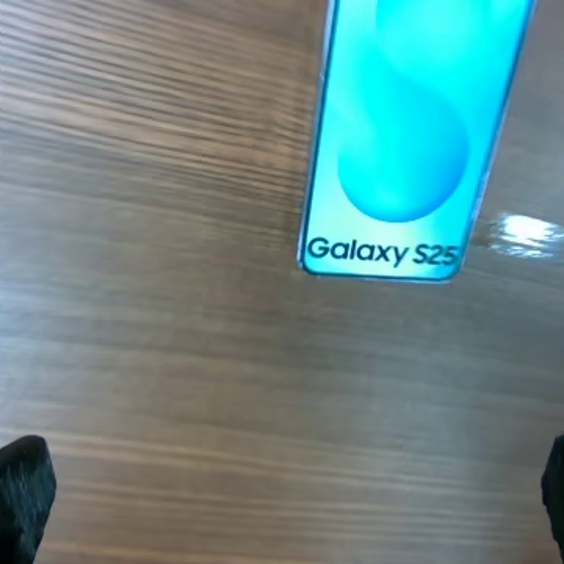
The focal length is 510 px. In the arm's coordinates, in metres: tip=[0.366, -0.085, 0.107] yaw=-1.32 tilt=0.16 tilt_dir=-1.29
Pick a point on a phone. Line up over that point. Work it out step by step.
Phone: pixel (411, 141)
Where the gripper would land: (254, 234)
Offset right in the image ~ 0.059 m
Offset up in the image ~ 0.037 m
Image right, in the arm's axes = (cos(yaw), sin(yaw)) = (cos(-1.32), sin(-1.32)) = (0.248, -0.969)
Image up, in the arm's axes = (-sin(yaw), cos(yaw)) = (0.969, 0.248)
Move = offset right * image right + offset up * image up = 0.059 * (0.248, -0.969) + 0.037 * (0.969, 0.248) = (0.050, -0.048) m
Goal = tip + move = (0.366, -0.085) + (0.050, -0.048) = (0.416, -0.133) m
Distance to move = sqrt(0.050**2 + (-0.048)**2) = 0.069 m
Lined up before the move (within 0.02 m)? 0.069 >= 0.02, so no
